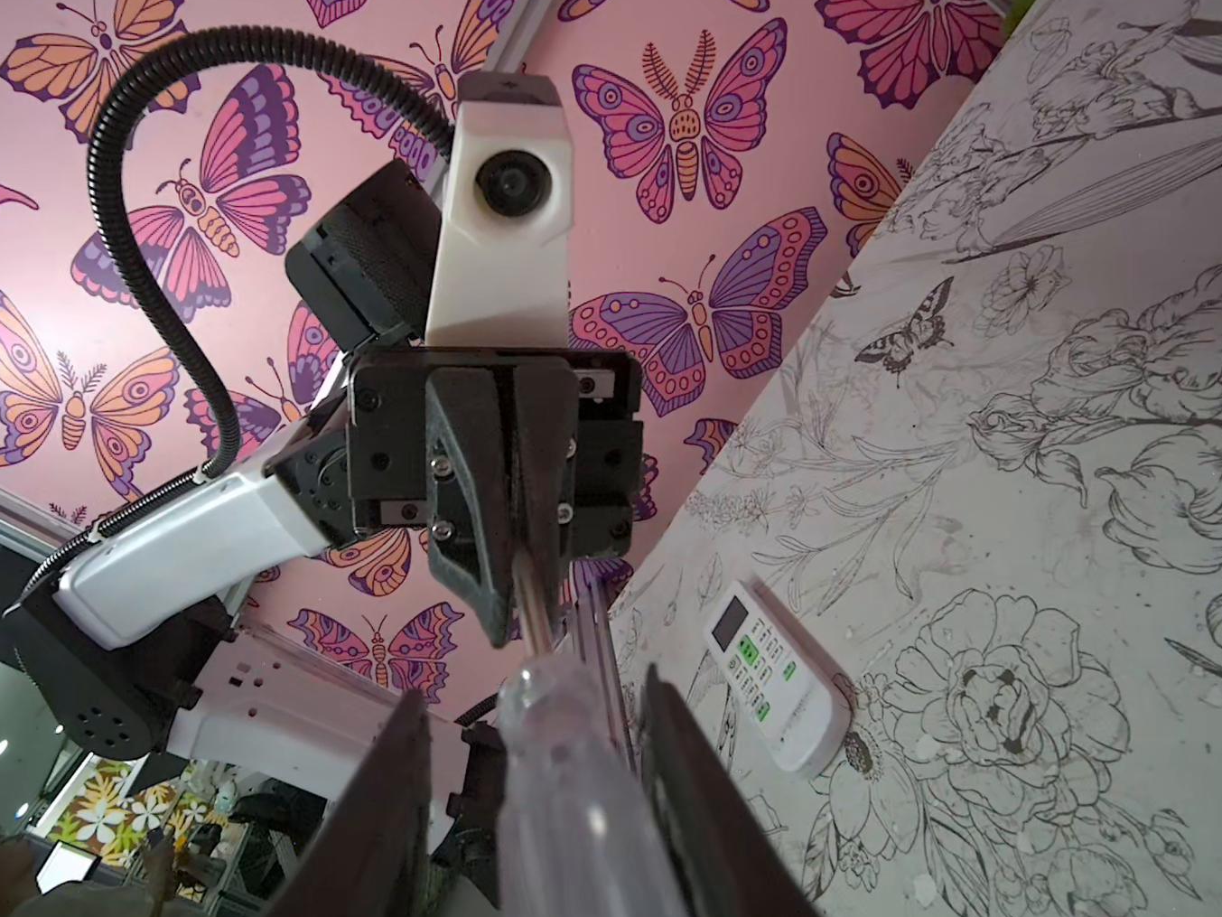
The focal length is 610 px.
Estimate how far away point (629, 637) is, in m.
0.633
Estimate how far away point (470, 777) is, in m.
0.444
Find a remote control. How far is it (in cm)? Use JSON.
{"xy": [793, 705], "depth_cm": 38.1}
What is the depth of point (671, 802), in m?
0.072
